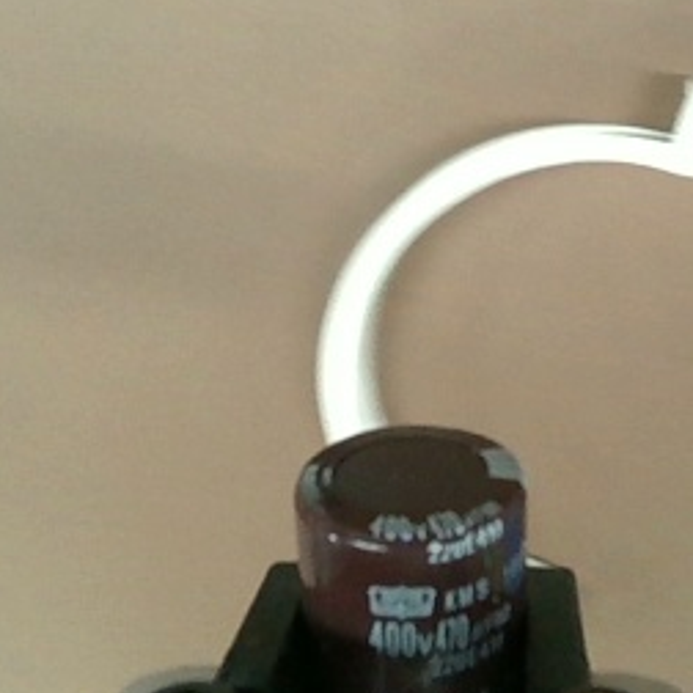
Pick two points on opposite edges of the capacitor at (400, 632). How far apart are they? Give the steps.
Real size ≈ 2.7 cm
Edges: (313, 633), (525, 631)
Size in pixels = √((525 - 313)² + (633 - 631)²) = 212 px
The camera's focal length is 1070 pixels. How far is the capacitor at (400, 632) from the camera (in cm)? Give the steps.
Depth = focal length · real size / size in pixels = 1070 · 2.7 / 212 = 13.6 cm
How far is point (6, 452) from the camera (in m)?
0.39
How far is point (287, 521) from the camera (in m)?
0.38
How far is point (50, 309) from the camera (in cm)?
36.8
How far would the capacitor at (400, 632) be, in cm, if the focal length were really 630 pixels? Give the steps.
Depth = focal length · real size / size in pixels = 630 · 2.7 / 212 = 8.0 cm
